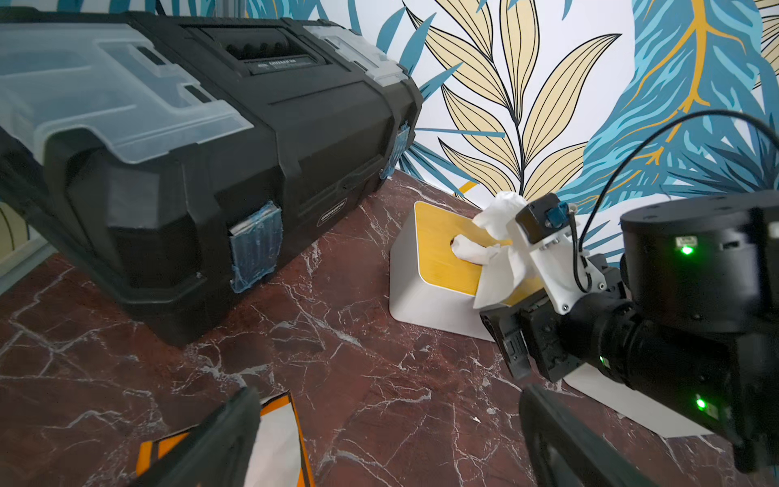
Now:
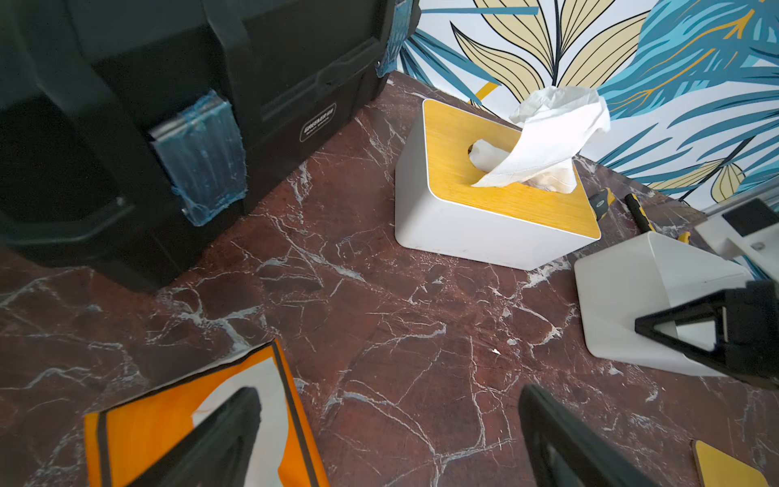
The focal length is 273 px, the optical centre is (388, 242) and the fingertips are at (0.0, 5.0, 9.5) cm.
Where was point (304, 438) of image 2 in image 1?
[308, 481]
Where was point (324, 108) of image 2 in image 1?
[338, 202]
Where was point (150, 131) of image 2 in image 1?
[230, 229]
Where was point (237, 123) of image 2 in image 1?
[282, 221]
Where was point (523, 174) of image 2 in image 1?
[494, 264]
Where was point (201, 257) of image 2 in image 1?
[225, 317]
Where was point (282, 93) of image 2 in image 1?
[312, 197]
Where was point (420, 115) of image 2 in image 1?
[413, 211]
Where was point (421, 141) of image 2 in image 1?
[413, 235]
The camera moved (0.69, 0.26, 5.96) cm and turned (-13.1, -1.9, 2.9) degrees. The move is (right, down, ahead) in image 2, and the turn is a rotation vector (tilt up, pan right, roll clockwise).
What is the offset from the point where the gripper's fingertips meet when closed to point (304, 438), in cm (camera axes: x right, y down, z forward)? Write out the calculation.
Match in image 1: (308, 481)
Lens distortion: small
With the camera's turn undone = (308, 481) rotated by (13.1, 1.9, -2.9) degrees = (338, 389)
Shift in y = 389 - 438 = -49 px
Pixels from centre = 389 - 242 = 147 px
Depth = (focal length * move down - pixels from centre * move ahead) / shift = (273 * 0.26 - 147 * 5.96) / (-49) = (70.98 - 876.12) / (-49) = -805.14 / (-49) = 16.4 cm
Right of the camera ≈ -5.1 cm
Down from the camera ≈ 11.1 cm
From the fingertips = (right, down, depth) - fingertips = (-5.1, 11.1, 16.4) - (0.0, 5.0, 9.5) = (-5.1, 6.1, 6.9) cm
Between the fingers? no
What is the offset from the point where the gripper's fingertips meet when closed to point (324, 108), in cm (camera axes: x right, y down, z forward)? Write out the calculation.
Match in image 1: (338, 202)
Lens distortion: small, but non-square pixels can throw off triangulation
Depth ≈ 27.6 cm
Right of the camera ≈ -6.5 cm
Down from the camera ≈ -12.7 cm
From the fingertips = (right, down, depth) - fingertips = (-6.5, -12.7, 27.6) - (0.0, 5.0, 9.5) = (-6.5, -17.7, 18.1) cm
Between the fingers? no
